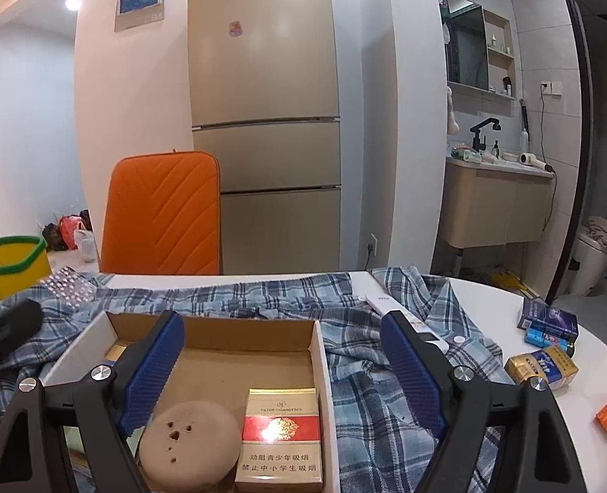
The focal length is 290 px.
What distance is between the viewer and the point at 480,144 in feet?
4.688

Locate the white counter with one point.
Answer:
(589, 360)

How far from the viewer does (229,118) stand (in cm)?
89.0

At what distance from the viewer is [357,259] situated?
173.4cm

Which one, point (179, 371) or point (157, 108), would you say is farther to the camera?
point (157, 108)

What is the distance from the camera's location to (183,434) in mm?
167

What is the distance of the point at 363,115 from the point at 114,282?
1.423 metres

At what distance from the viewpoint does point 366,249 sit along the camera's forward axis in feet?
5.166

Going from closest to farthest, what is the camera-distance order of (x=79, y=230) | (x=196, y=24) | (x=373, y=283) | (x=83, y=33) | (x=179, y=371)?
(x=179, y=371) → (x=373, y=283) → (x=196, y=24) → (x=83, y=33) → (x=79, y=230)

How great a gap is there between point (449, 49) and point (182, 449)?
1.914 metres

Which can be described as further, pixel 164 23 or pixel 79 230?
pixel 79 230

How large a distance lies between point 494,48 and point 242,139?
5.528 ft

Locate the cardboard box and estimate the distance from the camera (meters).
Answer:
(328,393), 0.189 meters

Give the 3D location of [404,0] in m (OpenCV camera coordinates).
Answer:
(0.440, -0.988, 0.799)

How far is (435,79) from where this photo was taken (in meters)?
0.948

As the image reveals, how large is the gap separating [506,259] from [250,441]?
223.2 cm

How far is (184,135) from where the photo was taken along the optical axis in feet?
4.406

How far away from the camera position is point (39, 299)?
0.911 ft

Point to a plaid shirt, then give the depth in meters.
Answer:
[382,412], 0.201 meters

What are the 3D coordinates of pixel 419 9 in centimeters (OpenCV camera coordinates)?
(50.6, -96.0, 81.6)

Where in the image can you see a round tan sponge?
(189, 447)

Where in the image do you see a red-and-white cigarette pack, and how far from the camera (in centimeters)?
[281,442], 16.5 centimeters
